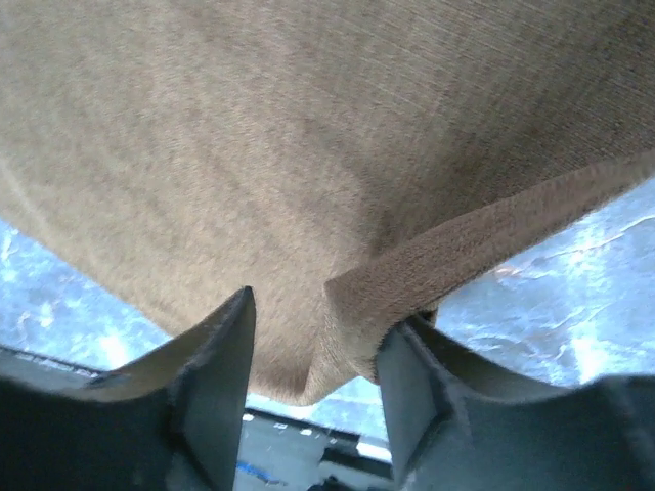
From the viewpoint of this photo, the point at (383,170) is 16.7 centimeters away.
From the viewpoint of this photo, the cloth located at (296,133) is 17.5 centimeters away.
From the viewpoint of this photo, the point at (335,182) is 17.9 centimeters away.
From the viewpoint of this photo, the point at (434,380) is 7.5 centimeters away.
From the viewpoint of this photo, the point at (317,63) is 15.8 centimeters away.
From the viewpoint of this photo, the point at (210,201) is 21.5 centimeters away.
